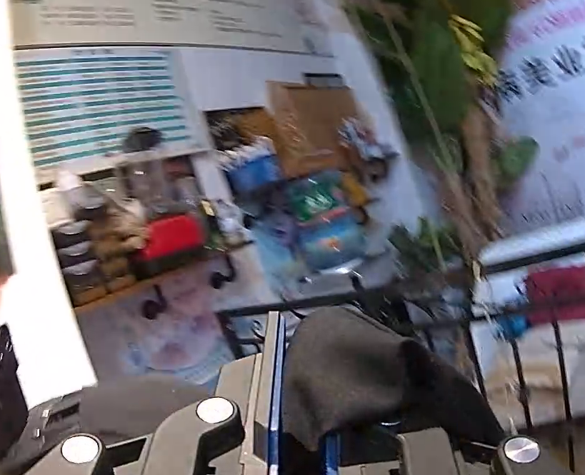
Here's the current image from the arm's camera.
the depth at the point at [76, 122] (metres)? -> 1.35
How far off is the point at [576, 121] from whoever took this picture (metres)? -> 2.06
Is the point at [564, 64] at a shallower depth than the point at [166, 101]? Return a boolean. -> false
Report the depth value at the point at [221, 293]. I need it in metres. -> 1.64
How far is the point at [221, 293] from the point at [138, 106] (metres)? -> 0.78
